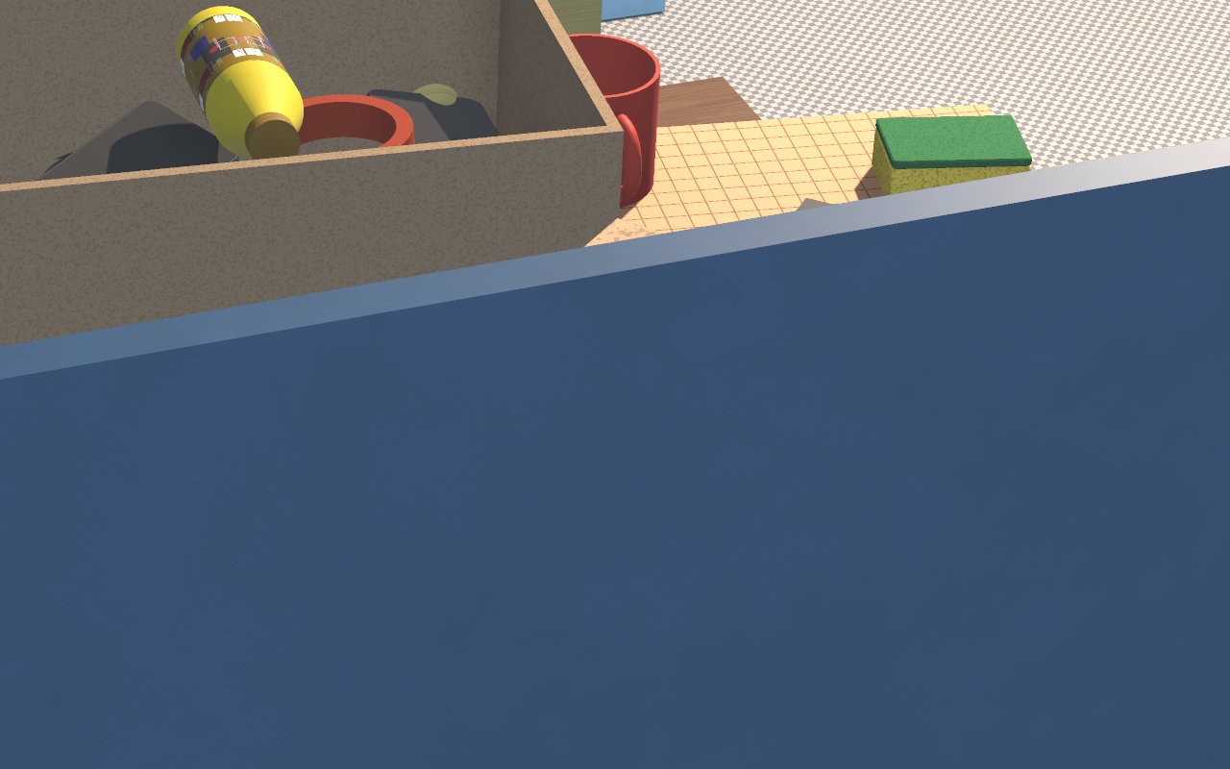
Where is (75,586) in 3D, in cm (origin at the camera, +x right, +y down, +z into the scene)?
(-19.1, 7.2, 121.0)

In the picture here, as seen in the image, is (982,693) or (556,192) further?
(556,192)

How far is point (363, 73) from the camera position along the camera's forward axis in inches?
86.87

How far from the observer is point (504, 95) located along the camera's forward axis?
7.300 feet

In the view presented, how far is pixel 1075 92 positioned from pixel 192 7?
2.035 m

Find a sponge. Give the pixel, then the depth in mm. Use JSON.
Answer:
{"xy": [946, 151], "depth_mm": 2260}

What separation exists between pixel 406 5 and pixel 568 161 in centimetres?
25.6

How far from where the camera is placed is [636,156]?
2.189 metres

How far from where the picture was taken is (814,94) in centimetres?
397.8

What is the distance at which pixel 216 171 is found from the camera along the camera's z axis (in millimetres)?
1924

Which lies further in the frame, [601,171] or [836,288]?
[601,171]

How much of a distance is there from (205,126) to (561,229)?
306mm

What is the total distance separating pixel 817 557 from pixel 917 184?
0.943 m

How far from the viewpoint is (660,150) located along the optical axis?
2318 mm

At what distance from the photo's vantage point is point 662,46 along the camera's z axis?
4062mm

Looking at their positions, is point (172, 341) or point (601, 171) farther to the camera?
point (601, 171)

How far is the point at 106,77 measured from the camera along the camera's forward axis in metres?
2.156

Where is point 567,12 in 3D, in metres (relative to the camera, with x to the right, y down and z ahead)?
(-0.037, -0.286, 2.631)
